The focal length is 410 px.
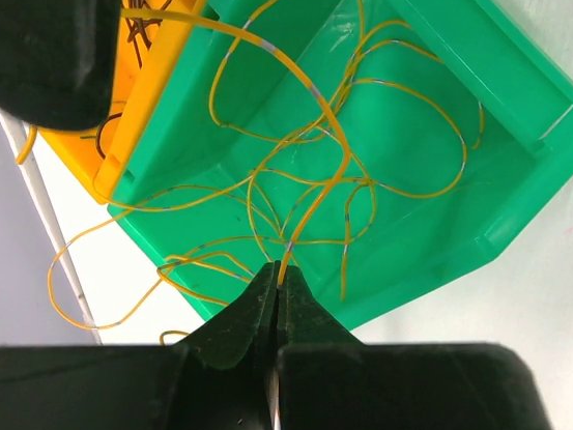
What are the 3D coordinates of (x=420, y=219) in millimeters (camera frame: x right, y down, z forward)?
(63, 2, 188)

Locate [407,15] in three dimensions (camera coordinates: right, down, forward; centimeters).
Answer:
(4.0, -6.7, 13.5)

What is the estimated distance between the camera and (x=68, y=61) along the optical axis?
5.9 centimetres

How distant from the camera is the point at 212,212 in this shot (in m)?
0.235

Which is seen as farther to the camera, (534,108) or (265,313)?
(534,108)

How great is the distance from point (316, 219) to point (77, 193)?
24.5cm

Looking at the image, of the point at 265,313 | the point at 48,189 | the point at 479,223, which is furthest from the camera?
the point at 48,189

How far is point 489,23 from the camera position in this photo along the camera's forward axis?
0.131m

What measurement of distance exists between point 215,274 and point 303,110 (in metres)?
0.097

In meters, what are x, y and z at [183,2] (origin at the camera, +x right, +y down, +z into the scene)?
(-0.034, -0.070, 0.135)

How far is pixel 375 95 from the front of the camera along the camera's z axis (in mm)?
192

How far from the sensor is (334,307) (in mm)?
173

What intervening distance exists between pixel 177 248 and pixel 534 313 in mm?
184

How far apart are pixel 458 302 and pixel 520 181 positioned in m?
0.109

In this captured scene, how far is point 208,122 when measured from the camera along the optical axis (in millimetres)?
187

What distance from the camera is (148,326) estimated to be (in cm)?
40.9

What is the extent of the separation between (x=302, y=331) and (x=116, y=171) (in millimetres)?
145

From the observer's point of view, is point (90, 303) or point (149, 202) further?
point (90, 303)

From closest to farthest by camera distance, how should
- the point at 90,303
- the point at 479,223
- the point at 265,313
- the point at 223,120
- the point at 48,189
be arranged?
the point at 265,313 < the point at 479,223 < the point at 223,120 < the point at 48,189 < the point at 90,303

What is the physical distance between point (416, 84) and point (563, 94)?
0.064 m

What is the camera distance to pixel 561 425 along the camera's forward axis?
216 mm

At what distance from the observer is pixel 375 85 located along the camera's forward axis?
0.189 meters

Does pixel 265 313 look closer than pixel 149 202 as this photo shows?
Yes
